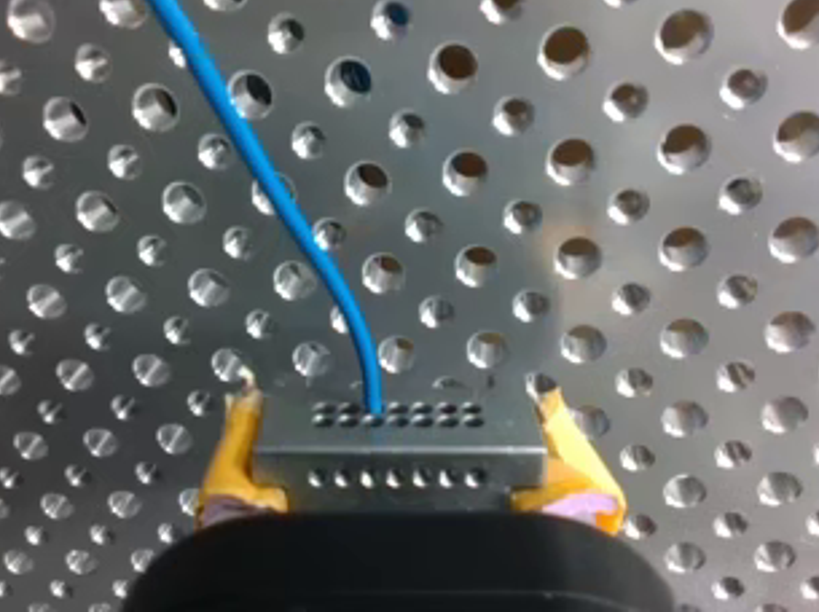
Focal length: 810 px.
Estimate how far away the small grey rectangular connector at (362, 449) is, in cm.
11.3
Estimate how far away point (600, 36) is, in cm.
14.3
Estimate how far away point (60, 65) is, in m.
0.161
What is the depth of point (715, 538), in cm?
19.0
